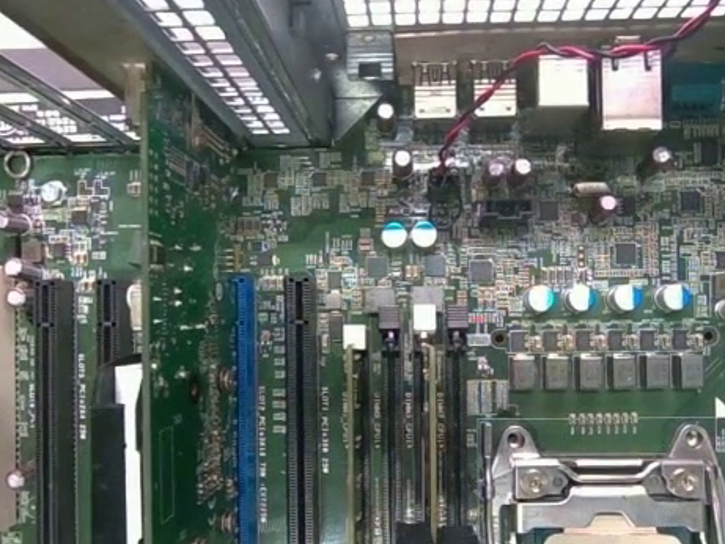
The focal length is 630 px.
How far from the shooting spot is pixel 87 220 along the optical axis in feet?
0.699

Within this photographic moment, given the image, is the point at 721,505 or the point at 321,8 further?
the point at 721,505

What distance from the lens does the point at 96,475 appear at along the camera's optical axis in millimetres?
135

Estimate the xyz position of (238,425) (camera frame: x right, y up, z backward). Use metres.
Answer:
(-0.038, -0.047, -0.192)

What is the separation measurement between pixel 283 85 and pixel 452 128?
0.194 ft

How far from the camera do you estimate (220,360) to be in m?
0.179

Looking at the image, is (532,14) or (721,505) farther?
(721,505)

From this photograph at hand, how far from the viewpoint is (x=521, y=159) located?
190mm

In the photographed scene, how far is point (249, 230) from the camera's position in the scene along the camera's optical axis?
208 millimetres

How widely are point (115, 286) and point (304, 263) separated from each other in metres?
0.062

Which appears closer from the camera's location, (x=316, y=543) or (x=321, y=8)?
(x=321, y=8)

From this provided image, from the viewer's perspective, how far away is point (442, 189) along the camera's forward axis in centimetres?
20.1

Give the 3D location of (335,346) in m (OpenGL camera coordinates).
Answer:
(-0.008, -0.024, -0.202)

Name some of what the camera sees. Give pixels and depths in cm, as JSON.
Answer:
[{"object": "green board", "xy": [634, 241], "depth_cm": 19.6}]

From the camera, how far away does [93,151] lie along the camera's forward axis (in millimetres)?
214

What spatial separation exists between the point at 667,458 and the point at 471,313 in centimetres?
7.6

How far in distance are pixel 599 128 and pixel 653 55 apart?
0.078ft

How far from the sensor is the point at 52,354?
20.5cm
